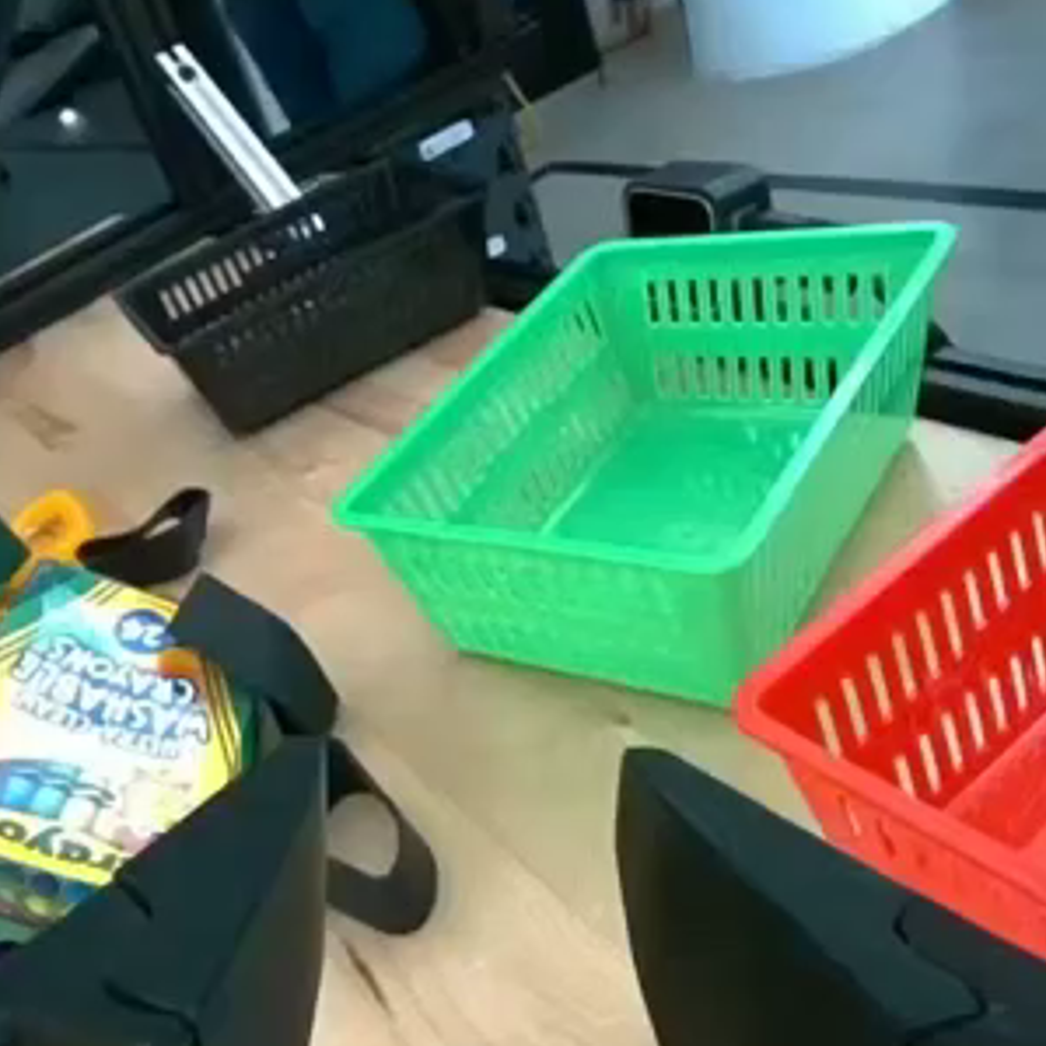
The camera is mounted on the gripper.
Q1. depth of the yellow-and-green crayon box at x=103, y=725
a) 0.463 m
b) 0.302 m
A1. b

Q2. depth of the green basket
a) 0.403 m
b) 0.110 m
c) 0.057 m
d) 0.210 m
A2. a

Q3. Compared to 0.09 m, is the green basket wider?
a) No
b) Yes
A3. b

